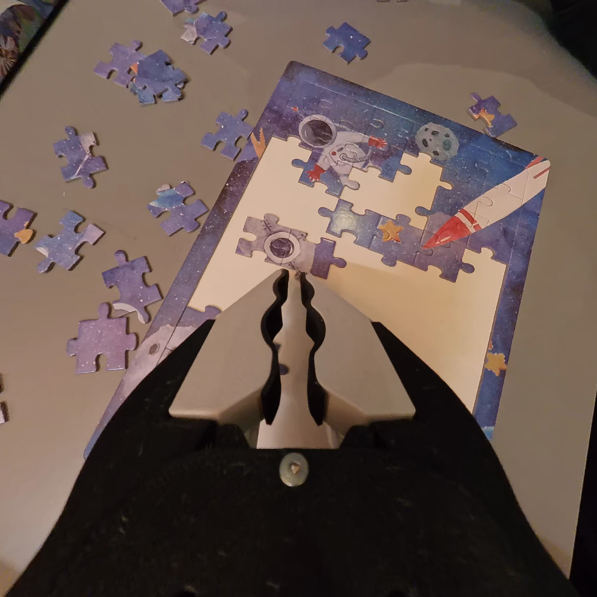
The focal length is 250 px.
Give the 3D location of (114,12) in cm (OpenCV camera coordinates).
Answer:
(-14.3, -22.2, 19.5)

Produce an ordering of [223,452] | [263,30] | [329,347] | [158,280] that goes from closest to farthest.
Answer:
[223,452] < [329,347] < [158,280] < [263,30]

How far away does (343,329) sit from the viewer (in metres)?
0.092

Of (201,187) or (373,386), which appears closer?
(373,386)

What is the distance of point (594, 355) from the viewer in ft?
0.543

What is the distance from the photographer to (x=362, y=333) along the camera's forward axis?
0.090 metres

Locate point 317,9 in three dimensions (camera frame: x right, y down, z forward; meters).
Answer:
(0.015, -0.240, 0.208)

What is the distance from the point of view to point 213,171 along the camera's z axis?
175 millimetres

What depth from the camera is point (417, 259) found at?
0.171m

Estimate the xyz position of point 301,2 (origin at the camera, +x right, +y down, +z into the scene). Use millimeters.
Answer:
(2, -246, 208)

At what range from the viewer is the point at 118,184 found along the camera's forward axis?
16.9 cm

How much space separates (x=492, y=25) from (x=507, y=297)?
9.44 inches

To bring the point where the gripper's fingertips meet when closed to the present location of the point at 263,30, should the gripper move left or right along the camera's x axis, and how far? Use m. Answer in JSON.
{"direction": "left", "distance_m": 0.028}

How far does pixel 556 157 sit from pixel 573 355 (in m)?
0.151

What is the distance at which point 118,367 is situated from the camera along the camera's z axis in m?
0.146

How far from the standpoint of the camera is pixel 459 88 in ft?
0.660

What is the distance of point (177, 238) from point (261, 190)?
0.066 meters

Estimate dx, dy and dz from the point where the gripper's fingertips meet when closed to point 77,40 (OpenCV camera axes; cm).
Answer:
(-16.5, -17.8, 3.5)

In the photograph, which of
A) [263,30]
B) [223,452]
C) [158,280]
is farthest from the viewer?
[263,30]

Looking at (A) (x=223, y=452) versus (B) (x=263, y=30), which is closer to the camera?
(A) (x=223, y=452)

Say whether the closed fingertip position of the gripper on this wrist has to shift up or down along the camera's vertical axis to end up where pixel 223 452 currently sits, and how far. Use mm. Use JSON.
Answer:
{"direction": "down", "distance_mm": 47}

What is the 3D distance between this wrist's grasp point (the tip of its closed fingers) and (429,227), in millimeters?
102

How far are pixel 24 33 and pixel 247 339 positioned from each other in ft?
0.929

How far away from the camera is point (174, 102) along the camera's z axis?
0.184 m

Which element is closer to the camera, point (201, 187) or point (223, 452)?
point (223, 452)

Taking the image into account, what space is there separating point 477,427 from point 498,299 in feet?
0.474

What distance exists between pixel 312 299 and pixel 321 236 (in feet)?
0.250
